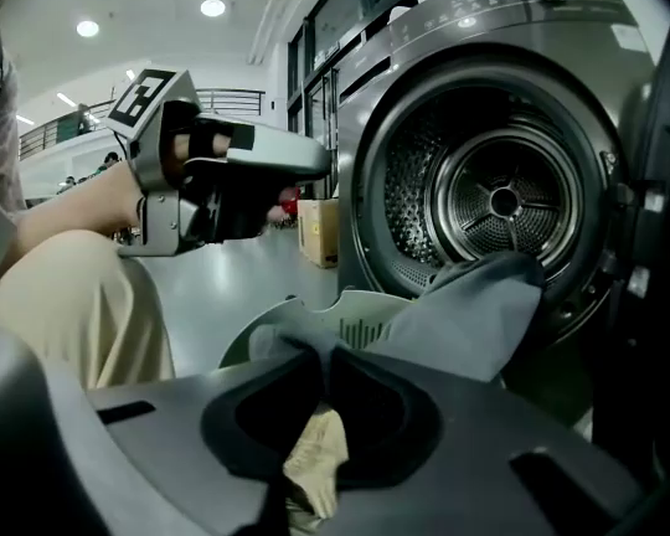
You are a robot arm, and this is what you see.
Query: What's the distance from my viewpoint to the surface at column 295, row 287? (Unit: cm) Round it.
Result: 106
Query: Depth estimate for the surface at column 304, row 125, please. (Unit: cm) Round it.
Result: 270
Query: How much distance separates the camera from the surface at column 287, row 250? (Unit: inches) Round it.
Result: 70
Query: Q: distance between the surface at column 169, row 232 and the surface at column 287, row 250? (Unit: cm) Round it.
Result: 170
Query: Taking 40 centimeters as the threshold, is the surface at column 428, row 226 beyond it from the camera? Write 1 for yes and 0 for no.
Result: 1
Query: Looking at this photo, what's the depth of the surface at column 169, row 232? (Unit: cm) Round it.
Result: 11
